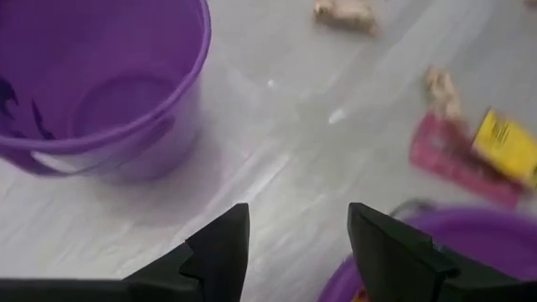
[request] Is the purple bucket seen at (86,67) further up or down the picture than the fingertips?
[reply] up
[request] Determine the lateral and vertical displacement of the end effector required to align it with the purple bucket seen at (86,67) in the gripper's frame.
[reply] left 163 millimetres, up 51 millimetres
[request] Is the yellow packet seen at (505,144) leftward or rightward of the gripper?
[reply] right
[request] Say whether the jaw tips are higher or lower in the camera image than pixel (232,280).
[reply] higher
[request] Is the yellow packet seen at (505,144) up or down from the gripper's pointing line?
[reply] down
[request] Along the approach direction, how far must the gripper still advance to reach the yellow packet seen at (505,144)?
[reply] about 185 millimetres
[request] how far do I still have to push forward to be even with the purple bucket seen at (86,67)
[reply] about 163 millimetres
